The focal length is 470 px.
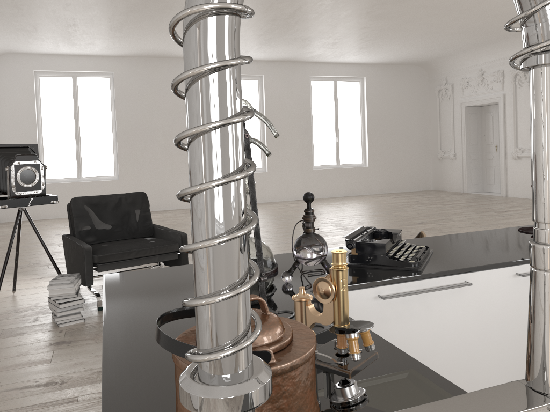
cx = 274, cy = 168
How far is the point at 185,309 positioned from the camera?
613mm

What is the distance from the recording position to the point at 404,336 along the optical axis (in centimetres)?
166

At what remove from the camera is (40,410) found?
2.56 metres

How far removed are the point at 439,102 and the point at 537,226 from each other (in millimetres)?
14917

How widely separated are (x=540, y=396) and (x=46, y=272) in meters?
6.34

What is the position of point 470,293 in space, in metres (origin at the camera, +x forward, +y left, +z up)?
(1.75, -0.72, -0.46)

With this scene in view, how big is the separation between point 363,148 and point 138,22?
7.69 metres

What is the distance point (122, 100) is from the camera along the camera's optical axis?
38.0 feet

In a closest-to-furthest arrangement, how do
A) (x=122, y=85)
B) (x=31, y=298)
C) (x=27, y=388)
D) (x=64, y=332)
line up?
(x=27, y=388) → (x=64, y=332) → (x=31, y=298) → (x=122, y=85)

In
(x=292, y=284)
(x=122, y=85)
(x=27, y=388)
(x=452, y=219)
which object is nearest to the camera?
(x=292, y=284)

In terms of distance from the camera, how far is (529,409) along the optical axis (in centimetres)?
20

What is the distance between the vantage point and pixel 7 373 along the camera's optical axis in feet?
9.89

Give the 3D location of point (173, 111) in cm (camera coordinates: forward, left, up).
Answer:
(1199, 256, 143)

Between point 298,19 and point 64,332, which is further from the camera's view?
point 298,19

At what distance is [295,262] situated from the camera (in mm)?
1630

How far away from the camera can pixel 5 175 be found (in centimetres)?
436

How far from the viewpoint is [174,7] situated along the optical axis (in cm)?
788

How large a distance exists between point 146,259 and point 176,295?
3018mm

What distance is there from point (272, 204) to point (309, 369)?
11.9m

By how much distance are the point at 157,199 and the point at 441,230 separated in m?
7.10

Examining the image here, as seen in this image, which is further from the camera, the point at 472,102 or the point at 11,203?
the point at 472,102

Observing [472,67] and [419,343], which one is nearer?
[419,343]

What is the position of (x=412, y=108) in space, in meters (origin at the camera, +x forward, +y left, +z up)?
(14.41, -4.18, 1.81)
